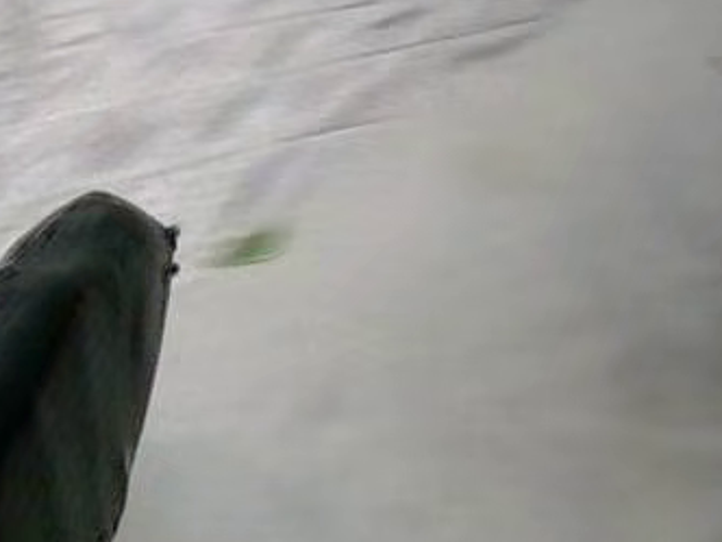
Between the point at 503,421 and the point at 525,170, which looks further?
the point at 525,170

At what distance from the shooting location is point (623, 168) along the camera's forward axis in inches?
14.56

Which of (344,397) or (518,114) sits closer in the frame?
(344,397)

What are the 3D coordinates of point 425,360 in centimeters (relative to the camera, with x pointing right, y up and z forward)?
(2.3, -3.2, 32.0)

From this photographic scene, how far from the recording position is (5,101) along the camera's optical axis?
0.747m

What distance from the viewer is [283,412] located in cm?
32.8

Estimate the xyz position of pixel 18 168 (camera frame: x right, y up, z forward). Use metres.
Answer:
(-0.257, 0.077, 0.677)

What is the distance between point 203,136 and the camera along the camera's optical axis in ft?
2.279

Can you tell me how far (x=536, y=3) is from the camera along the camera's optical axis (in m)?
0.821

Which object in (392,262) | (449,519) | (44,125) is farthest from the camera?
(44,125)

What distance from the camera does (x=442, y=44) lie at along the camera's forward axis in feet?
2.548

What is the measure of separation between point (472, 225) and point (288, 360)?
91 millimetres

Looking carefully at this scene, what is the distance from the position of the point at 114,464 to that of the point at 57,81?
2.425 feet

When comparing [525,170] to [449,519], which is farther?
[525,170]

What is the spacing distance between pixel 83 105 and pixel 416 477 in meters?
0.541

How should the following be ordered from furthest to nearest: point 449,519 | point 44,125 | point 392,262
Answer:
point 44,125, point 392,262, point 449,519

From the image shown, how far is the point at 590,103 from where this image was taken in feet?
1.338

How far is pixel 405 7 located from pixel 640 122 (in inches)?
18.93

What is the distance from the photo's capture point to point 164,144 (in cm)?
68.7

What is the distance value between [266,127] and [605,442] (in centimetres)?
46.6

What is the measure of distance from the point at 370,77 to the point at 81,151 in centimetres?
24.0

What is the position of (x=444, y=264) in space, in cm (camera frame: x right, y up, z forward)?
(3.3, 0.2, 34.7)

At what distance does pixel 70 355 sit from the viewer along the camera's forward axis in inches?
2.89
